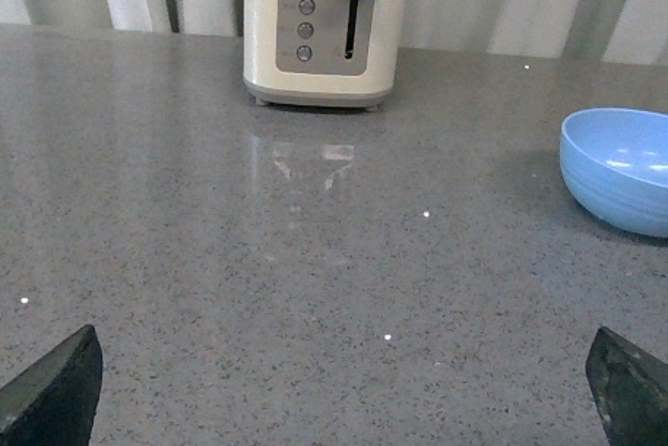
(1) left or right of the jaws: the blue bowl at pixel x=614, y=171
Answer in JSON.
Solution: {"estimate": "right"}
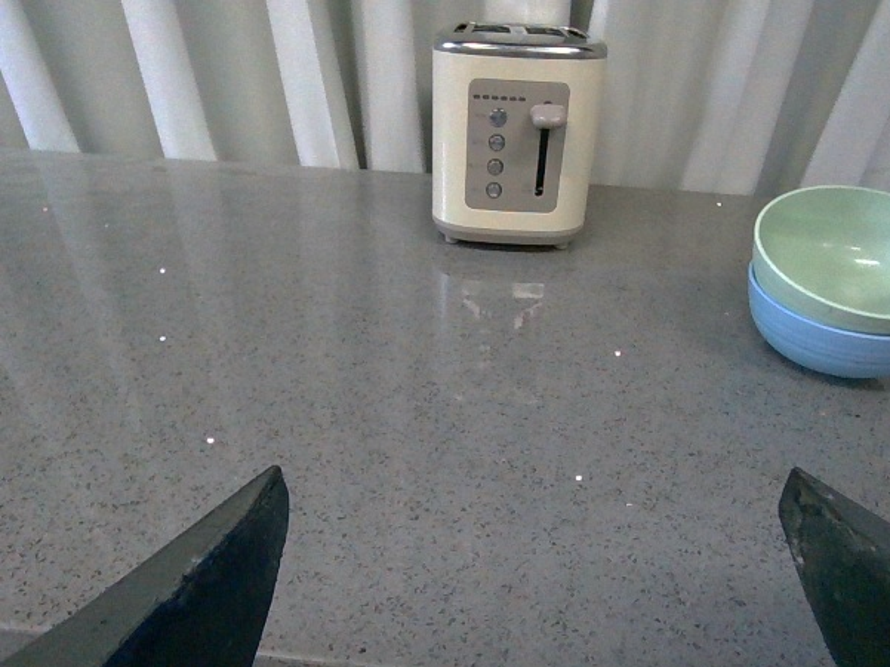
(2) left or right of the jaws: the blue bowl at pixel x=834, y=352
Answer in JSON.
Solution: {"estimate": "right"}
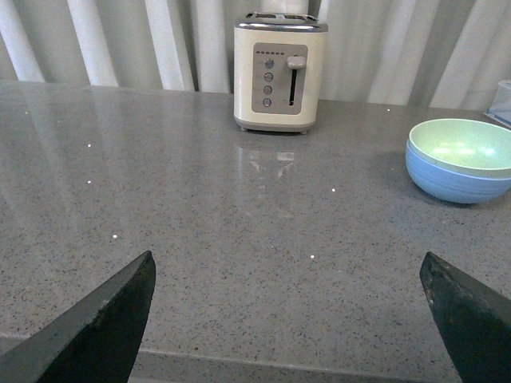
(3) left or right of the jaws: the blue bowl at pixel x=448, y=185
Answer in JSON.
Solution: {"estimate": "right"}
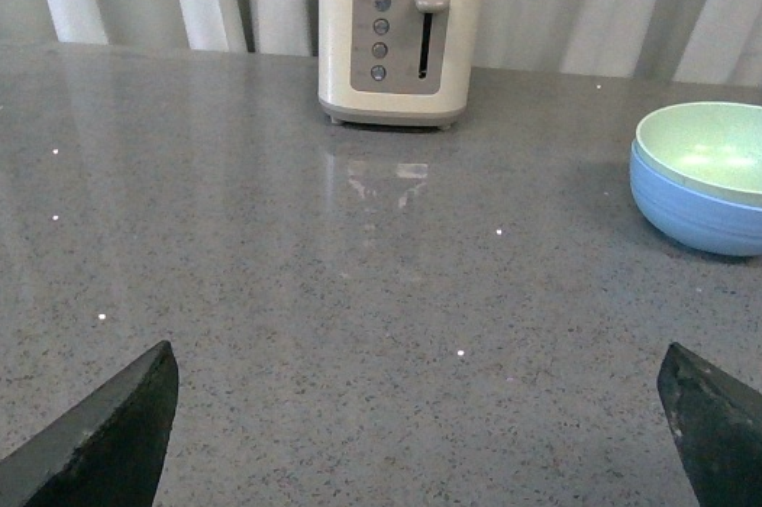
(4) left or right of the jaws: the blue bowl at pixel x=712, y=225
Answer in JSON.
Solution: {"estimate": "right"}
